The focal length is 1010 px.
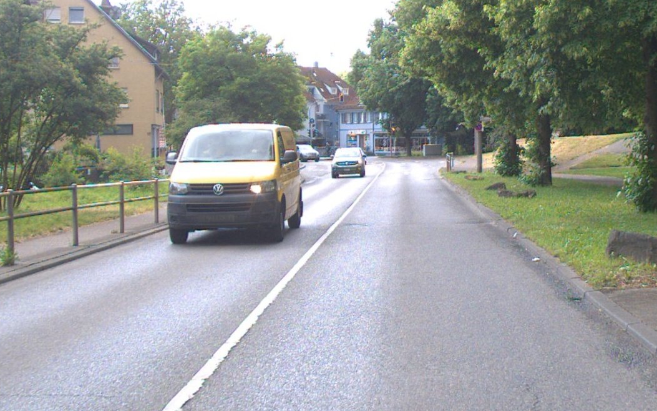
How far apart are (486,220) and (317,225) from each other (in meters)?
3.63

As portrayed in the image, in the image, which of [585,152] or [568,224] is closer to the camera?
[568,224]

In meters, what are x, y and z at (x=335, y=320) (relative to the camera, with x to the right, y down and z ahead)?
(0.08, 1.00, 9.39)

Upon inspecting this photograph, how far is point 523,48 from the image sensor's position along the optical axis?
60.8 feet

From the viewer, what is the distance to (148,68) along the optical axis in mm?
70189

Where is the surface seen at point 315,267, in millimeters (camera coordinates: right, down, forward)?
(-165, 767, 13290)

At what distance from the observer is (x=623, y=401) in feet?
20.5

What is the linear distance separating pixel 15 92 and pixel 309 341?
15423 millimetres

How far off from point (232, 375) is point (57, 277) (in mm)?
6507

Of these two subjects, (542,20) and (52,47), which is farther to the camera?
(52,47)

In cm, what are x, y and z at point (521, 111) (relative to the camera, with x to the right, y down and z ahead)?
(677, -312, 3482)

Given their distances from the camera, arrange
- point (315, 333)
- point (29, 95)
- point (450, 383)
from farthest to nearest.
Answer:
1. point (29, 95)
2. point (315, 333)
3. point (450, 383)

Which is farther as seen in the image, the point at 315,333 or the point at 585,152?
the point at 585,152

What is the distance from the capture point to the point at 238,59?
163 feet

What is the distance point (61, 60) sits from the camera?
71.8 feet

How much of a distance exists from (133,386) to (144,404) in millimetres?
491

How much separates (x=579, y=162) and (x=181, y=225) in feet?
134

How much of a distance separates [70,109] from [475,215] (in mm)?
9291

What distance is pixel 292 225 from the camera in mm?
18236

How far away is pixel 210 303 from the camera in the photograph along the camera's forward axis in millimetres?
10371

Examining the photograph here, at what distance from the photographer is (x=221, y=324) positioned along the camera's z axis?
357 inches

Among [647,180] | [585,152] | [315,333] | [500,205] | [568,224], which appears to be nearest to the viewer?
[315,333]

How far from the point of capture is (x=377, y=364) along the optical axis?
7.35 metres
